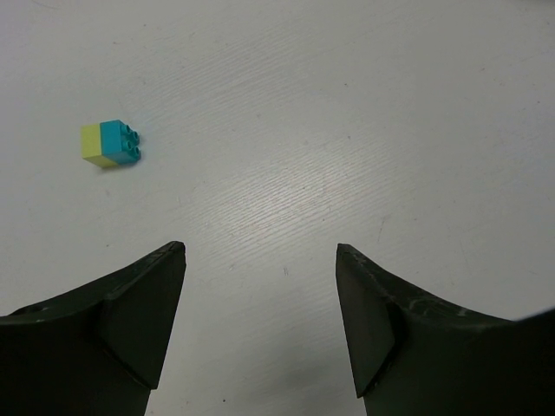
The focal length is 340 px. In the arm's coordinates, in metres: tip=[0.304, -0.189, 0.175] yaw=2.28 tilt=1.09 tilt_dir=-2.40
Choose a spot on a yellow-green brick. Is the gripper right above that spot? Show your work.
Yellow-green brick: pixel (91, 145)
Going straight down, the gripper lands at: (278, 267)
Gap right in the picture ≈ -0.171 m
Gap up in the picture ≈ 0.110 m
Picture right, in the arm's axes = (cos(yaw), sin(yaw)) = (cos(2.28), sin(2.28)) = (-0.651, 0.759)
Picture up, in the arm's axes = (-sin(yaw), cos(yaw)) = (-0.759, -0.651)
Move = gap right × picture right + gap up × picture up = -0.171 × (-0.651, 0.759) + 0.110 × (-0.759, -0.651) = (0.028, -0.201) m
New position = tip + move = (0.304, -0.189) + (0.028, -0.201) = (0.332, -0.390) m
Length of the move = √(0.028² + (-0.201)²) = 0.203 m
Lined up (within 0.02 m)? 0.203 ≥ 0.02, so no
